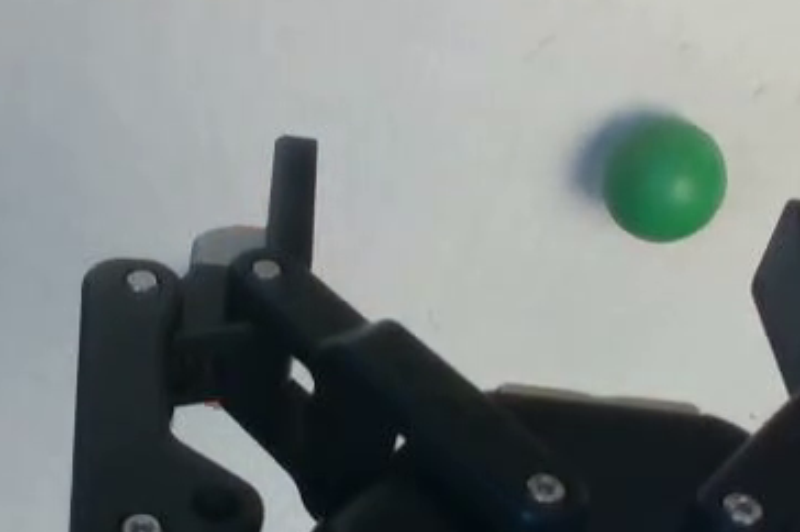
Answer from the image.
1. narrower than 2 cm, the green ball?
No.
2. Find the depth of the green ball. Report lengths in centimetres. Reply in plain English.
Estimated at 46.9 cm.
